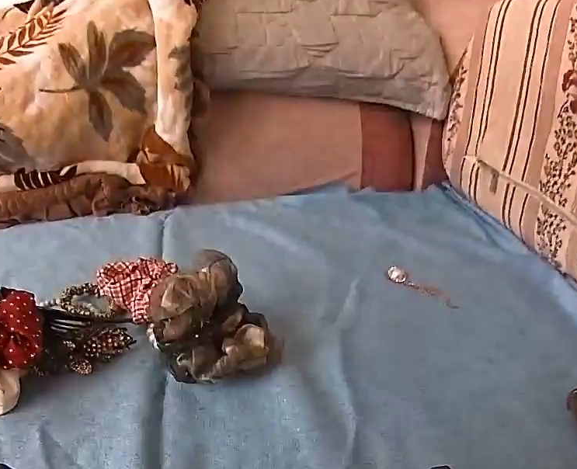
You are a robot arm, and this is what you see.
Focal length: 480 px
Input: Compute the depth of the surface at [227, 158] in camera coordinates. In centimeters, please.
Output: 67.4
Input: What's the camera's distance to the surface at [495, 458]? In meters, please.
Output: 0.285
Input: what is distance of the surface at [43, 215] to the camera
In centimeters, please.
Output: 59.3
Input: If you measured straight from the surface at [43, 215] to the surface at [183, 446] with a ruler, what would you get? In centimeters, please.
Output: 44.4
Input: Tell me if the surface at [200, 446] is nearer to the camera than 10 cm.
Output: nope
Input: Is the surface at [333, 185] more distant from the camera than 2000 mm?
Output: nope
